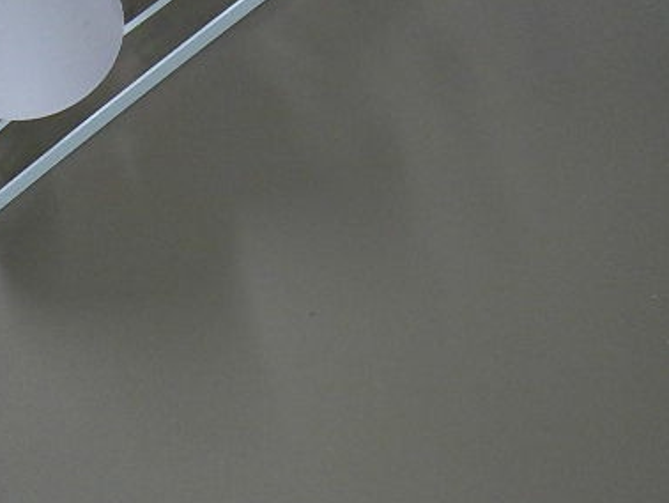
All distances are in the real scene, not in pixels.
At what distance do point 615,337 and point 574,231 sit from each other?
5.0 cm

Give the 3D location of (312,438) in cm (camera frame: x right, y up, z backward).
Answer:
(-1.0, -8.4, -36.7)

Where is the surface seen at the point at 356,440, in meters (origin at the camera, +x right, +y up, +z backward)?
(0.010, -0.085, -0.366)

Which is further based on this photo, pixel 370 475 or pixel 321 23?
pixel 321 23

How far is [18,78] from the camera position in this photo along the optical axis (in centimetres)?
28.0

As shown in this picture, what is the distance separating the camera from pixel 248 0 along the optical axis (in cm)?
38.4

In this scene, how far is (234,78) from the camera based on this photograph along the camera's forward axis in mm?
388

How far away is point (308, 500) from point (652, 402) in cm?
15.6

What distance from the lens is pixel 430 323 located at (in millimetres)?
370

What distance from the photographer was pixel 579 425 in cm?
36.1

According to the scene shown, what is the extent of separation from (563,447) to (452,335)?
0.223 ft

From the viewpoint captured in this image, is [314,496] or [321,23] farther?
[321,23]

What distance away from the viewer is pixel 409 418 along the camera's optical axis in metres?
0.366

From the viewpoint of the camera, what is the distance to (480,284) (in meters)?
0.371

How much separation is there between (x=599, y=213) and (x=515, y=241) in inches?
1.50

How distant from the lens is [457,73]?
382mm

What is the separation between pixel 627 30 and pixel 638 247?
9.7 centimetres

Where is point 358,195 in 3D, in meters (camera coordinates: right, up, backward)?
(0.011, 0.025, -0.378)

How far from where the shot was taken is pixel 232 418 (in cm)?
37.0

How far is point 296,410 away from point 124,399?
80 millimetres
